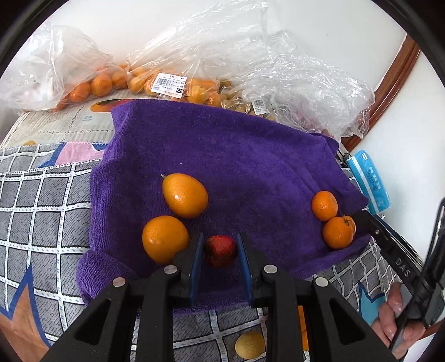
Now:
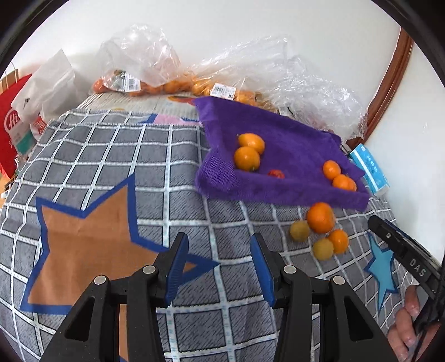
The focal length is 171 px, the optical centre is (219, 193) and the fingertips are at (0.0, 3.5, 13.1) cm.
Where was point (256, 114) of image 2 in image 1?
[211, 118]
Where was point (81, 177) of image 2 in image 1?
out of view
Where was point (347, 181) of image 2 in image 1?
[345, 230]
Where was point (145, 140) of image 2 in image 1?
[40, 201]
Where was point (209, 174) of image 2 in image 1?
[86, 291]
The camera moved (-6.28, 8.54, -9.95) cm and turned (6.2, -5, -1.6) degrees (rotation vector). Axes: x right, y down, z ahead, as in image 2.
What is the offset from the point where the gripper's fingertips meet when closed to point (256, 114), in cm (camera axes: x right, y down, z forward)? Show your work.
Same point in image 1: (211, 118)
Lens distortion: too large to triangulate
Depth ≈ 30.7 cm
Right of the camera ≈ 7.3 cm
Down from the camera ≈ -15.6 cm
From the fingertips = (right, down, depth) - fingertips = (7.3, -15.6, 30.7) - (0.0, 3.5, 13.1) = (7.3, -19.1, 17.6) cm
If I closed now, would that point be between the fingertips? no
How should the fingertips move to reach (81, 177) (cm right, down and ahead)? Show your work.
Same point in image 1: out of view, so can't triangulate
Depth ≈ 14.4 cm
Right of the camera ≈ -15.3 cm
Down from the camera ≈ -1.7 cm
From the fingertips = (right, down, depth) - fingertips = (-15.3, -1.7, 14.4) - (0.0, 3.5, 13.1) = (-15.3, -5.2, 1.3) cm
If I closed now, would that point be between the fingertips? no
